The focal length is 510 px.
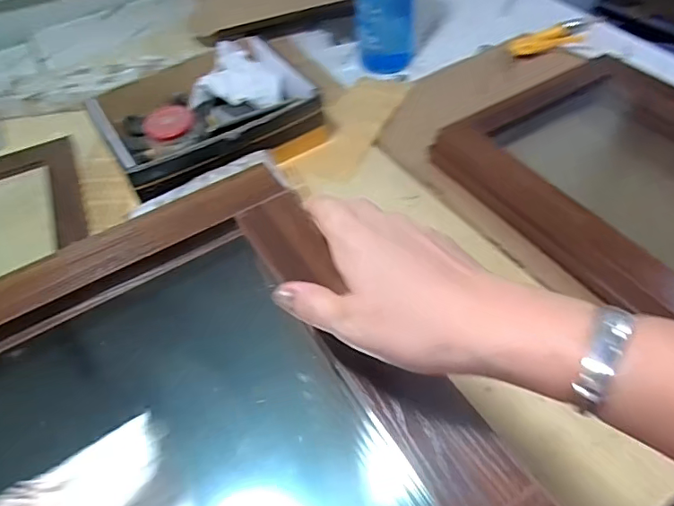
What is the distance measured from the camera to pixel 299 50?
40.26 inches

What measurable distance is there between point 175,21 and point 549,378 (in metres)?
1.21

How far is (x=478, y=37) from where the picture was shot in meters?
1.10

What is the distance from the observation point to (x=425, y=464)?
25.7 cm

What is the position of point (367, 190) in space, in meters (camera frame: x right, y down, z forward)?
(0.043, -0.090, 0.743)

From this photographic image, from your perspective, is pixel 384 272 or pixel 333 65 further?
pixel 333 65

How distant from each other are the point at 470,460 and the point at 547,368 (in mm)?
79

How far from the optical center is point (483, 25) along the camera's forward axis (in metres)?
1.13

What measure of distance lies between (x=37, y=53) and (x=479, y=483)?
3.998 ft

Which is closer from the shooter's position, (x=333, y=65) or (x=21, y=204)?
(x=21, y=204)

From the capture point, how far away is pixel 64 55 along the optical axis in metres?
1.11

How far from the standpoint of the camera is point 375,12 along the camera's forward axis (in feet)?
2.93

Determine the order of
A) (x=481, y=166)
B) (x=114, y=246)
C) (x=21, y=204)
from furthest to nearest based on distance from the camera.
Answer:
(x=21, y=204)
(x=481, y=166)
(x=114, y=246)

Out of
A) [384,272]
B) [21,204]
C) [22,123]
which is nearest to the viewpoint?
[384,272]

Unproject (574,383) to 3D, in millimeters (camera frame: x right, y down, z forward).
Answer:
(91, 50, 198)

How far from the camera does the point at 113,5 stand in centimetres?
119.7

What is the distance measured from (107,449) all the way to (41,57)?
3.596ft

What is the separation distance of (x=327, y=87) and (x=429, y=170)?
283 mm

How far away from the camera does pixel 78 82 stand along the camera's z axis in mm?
932

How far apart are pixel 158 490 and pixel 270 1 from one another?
3.785 feet

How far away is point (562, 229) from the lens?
620mm

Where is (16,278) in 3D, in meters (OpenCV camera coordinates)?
(-0.221, 0.018, 0.355)

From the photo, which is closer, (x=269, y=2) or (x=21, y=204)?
(x=21, y=204)
